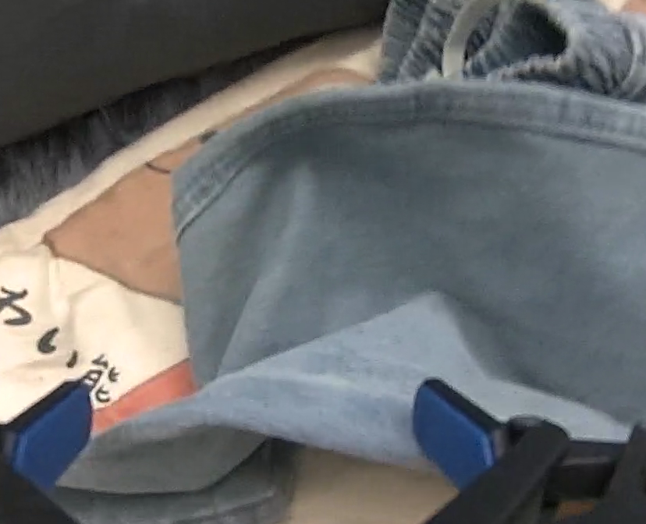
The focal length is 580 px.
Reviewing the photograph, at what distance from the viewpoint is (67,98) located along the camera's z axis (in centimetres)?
23.9

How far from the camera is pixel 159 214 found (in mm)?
247

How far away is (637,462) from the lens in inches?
3.10

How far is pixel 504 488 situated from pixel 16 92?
23.3cm

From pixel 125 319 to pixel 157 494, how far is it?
8.6cm

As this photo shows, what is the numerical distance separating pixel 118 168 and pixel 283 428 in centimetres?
16.9

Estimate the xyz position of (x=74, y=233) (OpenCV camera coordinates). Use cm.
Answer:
(-10.9, -1.2, 23.8)

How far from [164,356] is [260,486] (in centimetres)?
7.9

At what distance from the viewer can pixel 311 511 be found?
0.194 m

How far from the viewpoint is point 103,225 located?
0.242 m

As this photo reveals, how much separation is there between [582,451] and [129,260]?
7.96 inches

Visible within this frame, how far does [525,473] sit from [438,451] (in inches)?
1.54

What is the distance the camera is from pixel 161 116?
0.912ft

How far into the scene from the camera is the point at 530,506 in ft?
0.260

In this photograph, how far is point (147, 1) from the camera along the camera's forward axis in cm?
22.3

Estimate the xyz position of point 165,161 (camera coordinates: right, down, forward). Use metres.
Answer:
(-0.072, -0.046, 0.257)

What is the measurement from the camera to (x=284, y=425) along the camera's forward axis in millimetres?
140

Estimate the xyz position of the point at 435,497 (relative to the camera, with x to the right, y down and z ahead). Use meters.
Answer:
(0.043, 0.086, 0.198)
